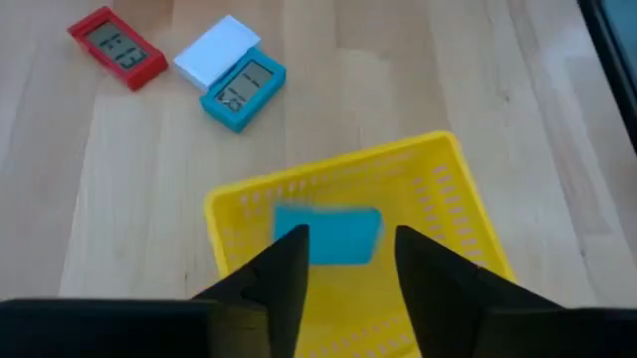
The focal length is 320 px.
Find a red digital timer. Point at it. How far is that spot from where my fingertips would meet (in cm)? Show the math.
Where the fingertips would meet: pixel (351, 238), depth ≈ 11.0 cm
Red digital timer: pixel (109, 39), depth ≈ 24.2 cm
Ahead = object depth − fingertip depth = 24.2 − 11.0 = 13.2 cm
Right of the fingertips ≈ -17.1 cm
Down from the fingertips ≈ -12.8 cm
Distance = √(ahead² + right² + down²) = √(13.2² + (-17.1)² + (-12.8)²) = 25.1 cm
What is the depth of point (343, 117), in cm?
26.4
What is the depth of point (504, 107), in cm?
29.3
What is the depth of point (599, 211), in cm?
27.3
